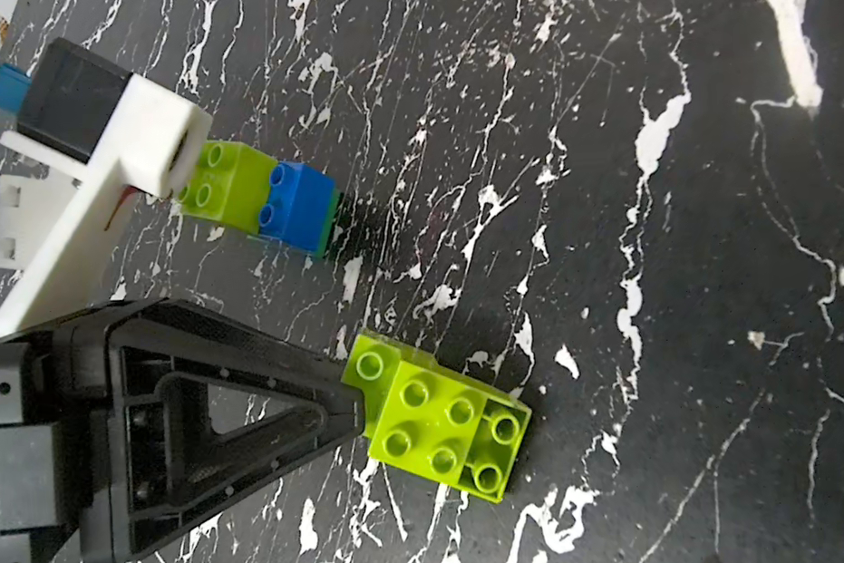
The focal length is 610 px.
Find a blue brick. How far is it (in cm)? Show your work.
Pixel: (298, 212)
Endpoints: (268, 200), (333, 216)
Size in the image = √((333 - 268)² + (216 - 200)²) = 67 px
Real size ≈ 2.8 cm
Depth = focal length · real size / size in the image = 610 · 2.8 / 67 = 25.5 cm
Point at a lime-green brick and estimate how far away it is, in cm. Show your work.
Pixel: (443, 427)
Endpoints: (409, 471), (446, 370)
Size in the image = √((446 - 409)² + (471 - 370)²) = 108 px
Real size ≈ 3.3 cm
Depth = focal length · real size / size in the image = 610 · 3.3 / 108 = 18.6 cm
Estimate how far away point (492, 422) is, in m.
0.204
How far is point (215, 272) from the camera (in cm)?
34.0
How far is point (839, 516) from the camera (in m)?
0.159
